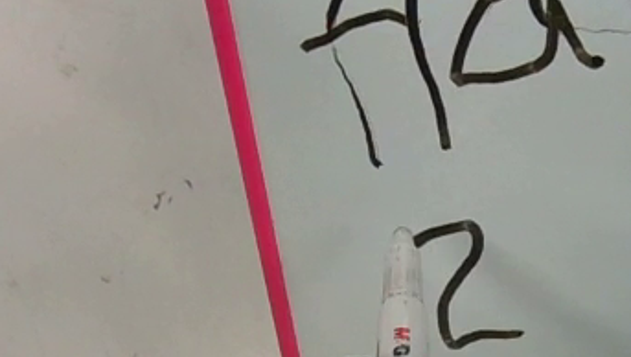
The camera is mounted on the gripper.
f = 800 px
Q1. please estimate depth for the white marker at x=400, y=304
Tell me briefly.
A1. Along the camera's viewing axis, the white marker at x=400, y=304 is 6.0 inches out.

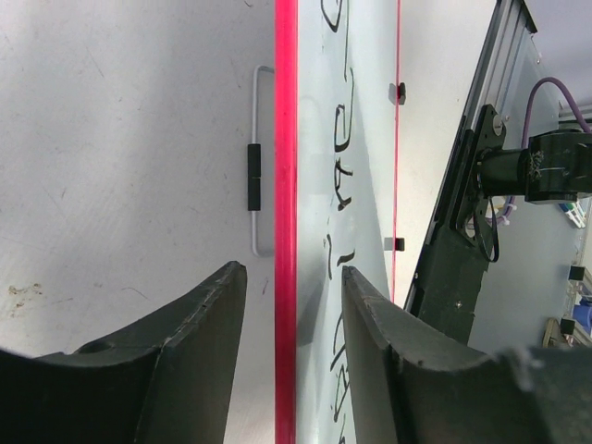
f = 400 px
Q2. please estimate depth for the black sleeve at x=253, y=177
Tell me briefly.
A2. Along the camera's viewing axis, the black sleeve at x=253, y=177 is 12.7 inches out.

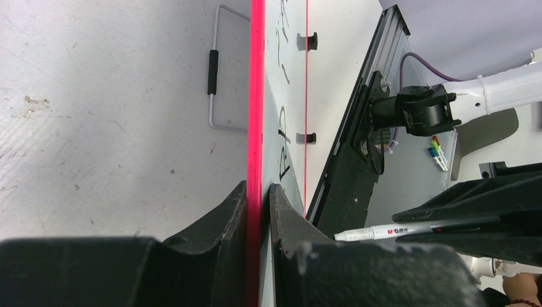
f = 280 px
Q3. please estimate depth for the point at x=361, y=58
Tell me briefly.
A3. Along the camera's viewing axis, the point at x=361, y=58 is 22.2 inches out.

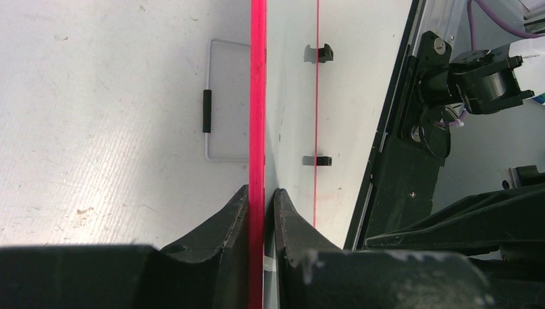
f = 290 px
Q4. please estimate depth for the point at x=381, y=191
Tell me briefly.
A4. Along the camera's viewing axis, the point at x=381, y=191 is 18.9 inches out.

